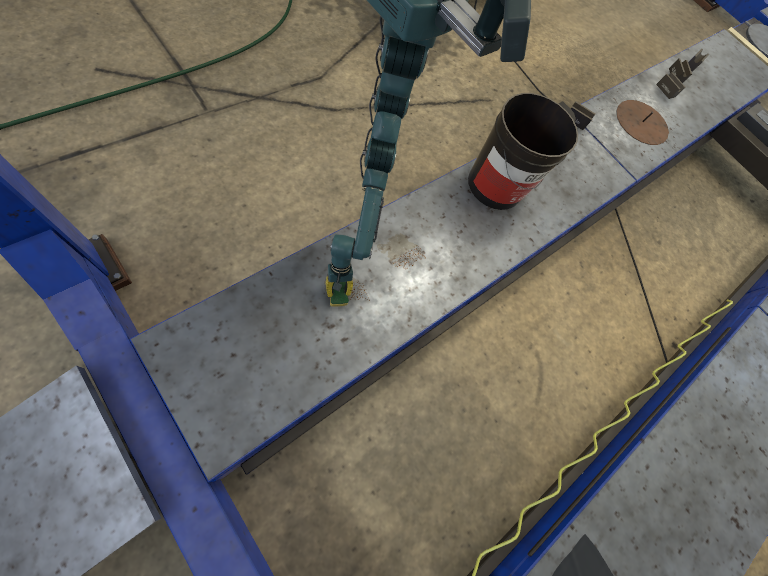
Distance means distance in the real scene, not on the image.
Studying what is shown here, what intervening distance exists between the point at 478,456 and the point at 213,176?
5.685 feet

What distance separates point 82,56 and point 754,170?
380.8 centimetres

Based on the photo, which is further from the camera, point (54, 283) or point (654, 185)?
point (654, 185)

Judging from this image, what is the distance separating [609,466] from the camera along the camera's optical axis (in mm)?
1412

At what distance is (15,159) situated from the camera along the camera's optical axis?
1.695 m

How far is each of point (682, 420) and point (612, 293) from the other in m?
0.728

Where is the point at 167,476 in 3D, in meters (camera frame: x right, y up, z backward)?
(-0.646, -0.563, -1.160)

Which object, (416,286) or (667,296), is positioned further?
(667,296)

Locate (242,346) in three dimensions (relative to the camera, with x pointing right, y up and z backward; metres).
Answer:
(-0.469, -0.194, -1.289)

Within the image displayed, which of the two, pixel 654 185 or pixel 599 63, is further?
pixel 599 63

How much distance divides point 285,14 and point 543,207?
1917mm

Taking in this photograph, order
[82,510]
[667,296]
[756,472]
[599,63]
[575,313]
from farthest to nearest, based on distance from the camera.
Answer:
[599,63], [667,296], [575,313], [756,472], [82,510]

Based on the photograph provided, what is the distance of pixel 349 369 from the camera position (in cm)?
132.8

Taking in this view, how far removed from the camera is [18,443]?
1141 mm

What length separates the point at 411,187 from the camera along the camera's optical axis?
2050 mm

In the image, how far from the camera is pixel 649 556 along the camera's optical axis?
128.7cm

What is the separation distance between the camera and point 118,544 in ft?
3.503

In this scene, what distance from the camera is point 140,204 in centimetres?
172.7

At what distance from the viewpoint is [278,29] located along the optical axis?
2.300 metres

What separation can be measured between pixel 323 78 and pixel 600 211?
1689mm

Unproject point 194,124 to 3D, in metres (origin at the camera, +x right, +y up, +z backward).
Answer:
(-0.945, 0.816, -1.939)

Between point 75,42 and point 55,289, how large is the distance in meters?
1.558

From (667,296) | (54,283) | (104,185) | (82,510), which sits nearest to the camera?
(82,510)
